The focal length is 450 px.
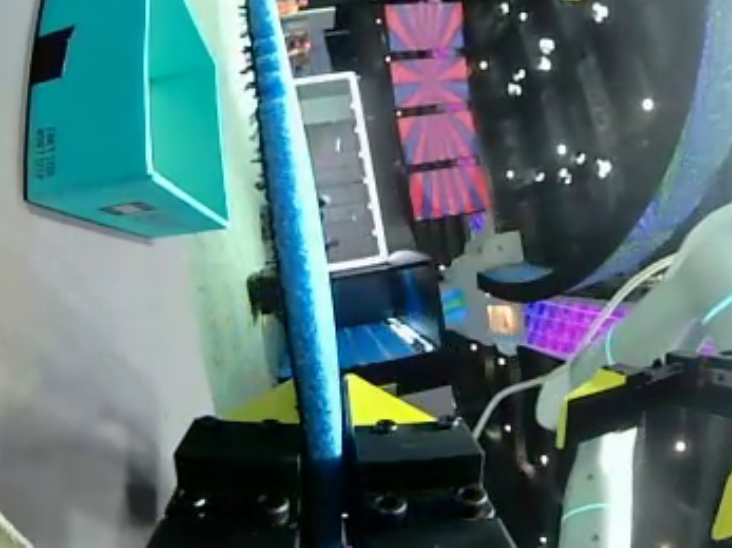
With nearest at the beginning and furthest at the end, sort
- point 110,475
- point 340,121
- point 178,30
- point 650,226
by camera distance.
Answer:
1. point 110,475
2. point 178,30
3. point 650,226
4. point 340,121

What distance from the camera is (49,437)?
0.318 m

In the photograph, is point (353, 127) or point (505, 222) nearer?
point (353, 127)

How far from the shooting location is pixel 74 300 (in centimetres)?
41.5

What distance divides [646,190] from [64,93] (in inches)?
211.35

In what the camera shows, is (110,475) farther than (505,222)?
No

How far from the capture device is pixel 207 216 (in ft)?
1.841

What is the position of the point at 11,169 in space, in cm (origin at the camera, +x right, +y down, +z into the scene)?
(-32.7, -8.5, 30.8)

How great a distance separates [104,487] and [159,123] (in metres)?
0.594

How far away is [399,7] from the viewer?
19.409 feet

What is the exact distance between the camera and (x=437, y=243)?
22.536ft

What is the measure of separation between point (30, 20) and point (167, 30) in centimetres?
26.1

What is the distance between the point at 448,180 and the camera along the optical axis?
657.4cm

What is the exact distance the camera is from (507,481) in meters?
6.653

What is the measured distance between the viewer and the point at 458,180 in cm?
658.8

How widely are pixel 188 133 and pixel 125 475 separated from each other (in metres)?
0.551

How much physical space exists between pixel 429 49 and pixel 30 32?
22.043 ft

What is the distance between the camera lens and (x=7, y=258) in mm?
300

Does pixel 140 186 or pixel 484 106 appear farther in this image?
pixel 484 106

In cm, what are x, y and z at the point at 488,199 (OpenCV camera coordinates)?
(190.9, -113.4, 670.9)

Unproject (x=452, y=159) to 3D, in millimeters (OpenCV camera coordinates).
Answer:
(1316, -1715, 6509)

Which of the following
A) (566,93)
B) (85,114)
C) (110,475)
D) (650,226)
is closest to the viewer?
(85,114)

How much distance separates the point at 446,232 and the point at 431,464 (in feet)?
22.748
